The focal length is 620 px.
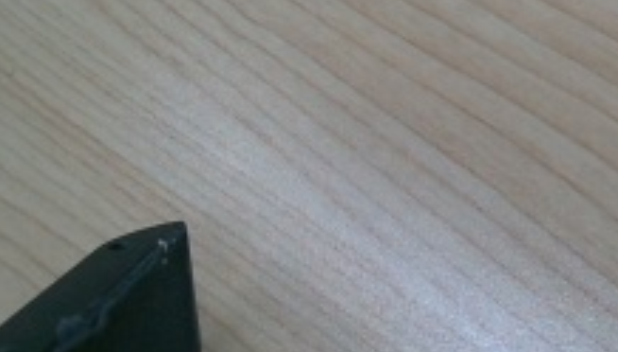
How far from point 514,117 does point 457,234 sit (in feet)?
0.09

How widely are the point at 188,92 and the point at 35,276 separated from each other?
4.5 centimetres

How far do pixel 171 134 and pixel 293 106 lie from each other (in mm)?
24

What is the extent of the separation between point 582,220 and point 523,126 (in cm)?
2.2

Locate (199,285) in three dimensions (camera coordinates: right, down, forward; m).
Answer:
(-0.018, 0.019, 0.109)

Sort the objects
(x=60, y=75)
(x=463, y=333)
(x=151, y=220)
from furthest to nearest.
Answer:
(x=60, y=75)
(x=151, y=220)
(x=463, y=333)

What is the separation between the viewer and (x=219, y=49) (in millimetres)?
137

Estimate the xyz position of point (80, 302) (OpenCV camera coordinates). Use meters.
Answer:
(-0.023, 0.013, 0.068)

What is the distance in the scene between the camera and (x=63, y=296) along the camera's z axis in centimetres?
6.9

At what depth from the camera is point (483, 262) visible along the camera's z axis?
4.04 inches

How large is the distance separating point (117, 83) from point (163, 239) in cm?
6.3

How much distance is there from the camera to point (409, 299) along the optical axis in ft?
0.33

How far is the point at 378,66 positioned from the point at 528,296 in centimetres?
5.7

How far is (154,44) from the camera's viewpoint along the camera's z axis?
140 mm

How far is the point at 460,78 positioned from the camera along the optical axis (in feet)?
0.41

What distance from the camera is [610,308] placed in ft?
0.31

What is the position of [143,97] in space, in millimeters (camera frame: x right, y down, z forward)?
(-33, -15, 133)

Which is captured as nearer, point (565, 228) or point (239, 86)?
point (565, 228)

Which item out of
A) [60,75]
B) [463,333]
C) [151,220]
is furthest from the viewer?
[60,75]

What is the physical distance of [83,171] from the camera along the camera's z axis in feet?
0.41

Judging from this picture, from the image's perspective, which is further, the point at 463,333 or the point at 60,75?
the point at 60,75

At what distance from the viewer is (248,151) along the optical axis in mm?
122

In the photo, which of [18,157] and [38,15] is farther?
[38,15]
